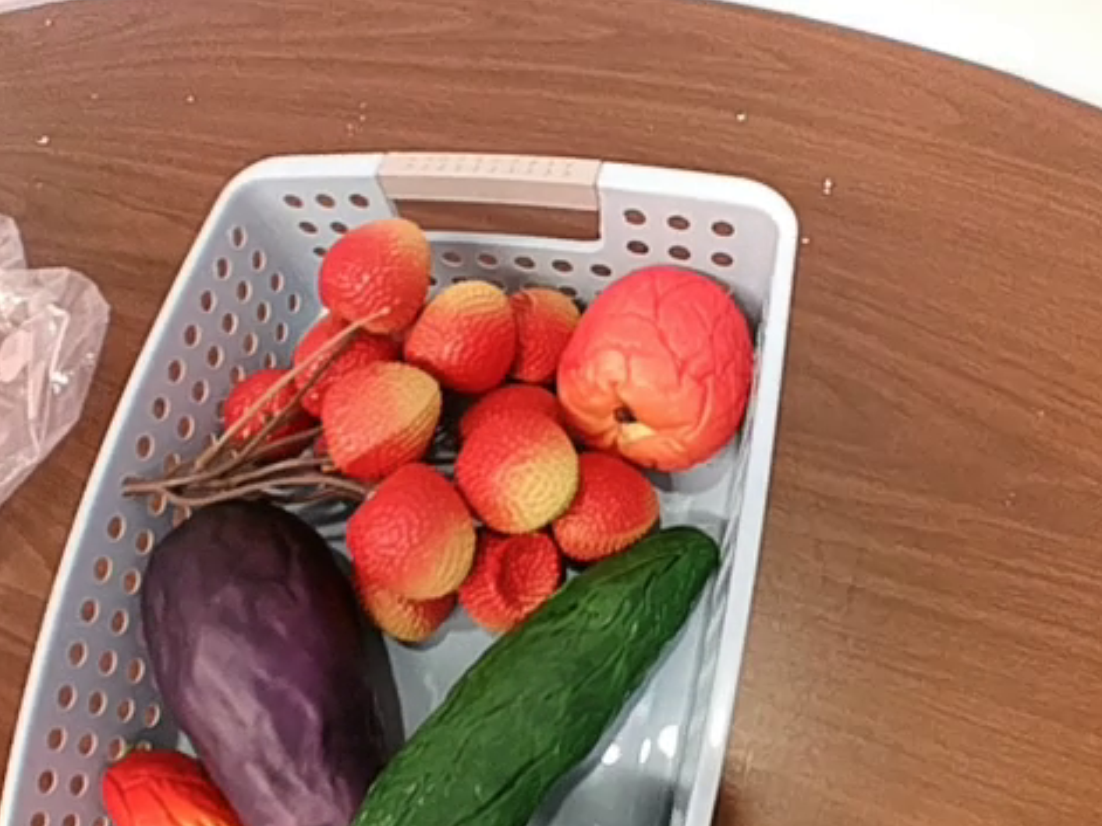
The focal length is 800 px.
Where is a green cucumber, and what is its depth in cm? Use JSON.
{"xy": [525, 714], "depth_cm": 21.7}
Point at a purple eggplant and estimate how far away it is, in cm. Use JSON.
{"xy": [260, 637], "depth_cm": 21.8}
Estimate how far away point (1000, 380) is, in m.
0.29
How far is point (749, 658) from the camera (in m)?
0.27
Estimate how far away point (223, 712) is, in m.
0.21
